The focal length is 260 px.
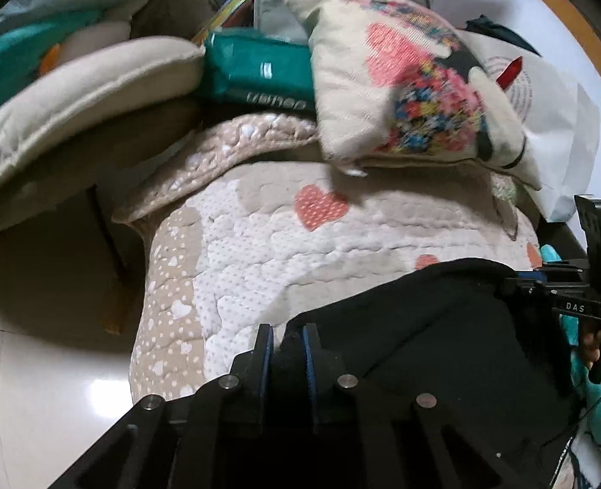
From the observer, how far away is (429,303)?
0.602 ft

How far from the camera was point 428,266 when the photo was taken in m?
0.206

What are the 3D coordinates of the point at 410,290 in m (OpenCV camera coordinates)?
(0.085, 0.034, 0.182)

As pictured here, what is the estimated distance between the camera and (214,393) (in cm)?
6.5

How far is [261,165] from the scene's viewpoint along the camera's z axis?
0.677 feet

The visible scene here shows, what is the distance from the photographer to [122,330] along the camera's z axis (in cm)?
37.7

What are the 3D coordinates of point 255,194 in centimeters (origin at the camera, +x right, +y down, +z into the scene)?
(-3.4, -3.8, 19.0)

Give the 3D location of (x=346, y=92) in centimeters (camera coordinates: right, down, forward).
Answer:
(3.6, -11.5, 16.7)

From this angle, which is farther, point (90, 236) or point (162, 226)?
point (90, 236)

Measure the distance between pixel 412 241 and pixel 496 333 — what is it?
0.134 meters

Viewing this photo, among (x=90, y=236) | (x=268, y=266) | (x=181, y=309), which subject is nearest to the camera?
(x=181, y=309)

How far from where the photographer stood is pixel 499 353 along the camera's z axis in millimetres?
180

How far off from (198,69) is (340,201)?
184 mm

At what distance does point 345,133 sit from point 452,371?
0.639 feet

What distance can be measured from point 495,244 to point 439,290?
0.697 ft

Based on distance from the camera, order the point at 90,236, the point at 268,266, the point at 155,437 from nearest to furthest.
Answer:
the point at 155,437
the point at 268,266
the point at 90,236

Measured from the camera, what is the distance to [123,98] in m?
0.143

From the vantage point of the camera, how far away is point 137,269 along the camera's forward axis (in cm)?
44.8

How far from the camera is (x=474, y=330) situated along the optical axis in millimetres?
186

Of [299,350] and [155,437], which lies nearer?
[155,437]

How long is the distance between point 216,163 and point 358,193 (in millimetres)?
122

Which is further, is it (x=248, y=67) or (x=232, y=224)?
(x=248, y=67)

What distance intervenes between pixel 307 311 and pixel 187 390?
8.1cm
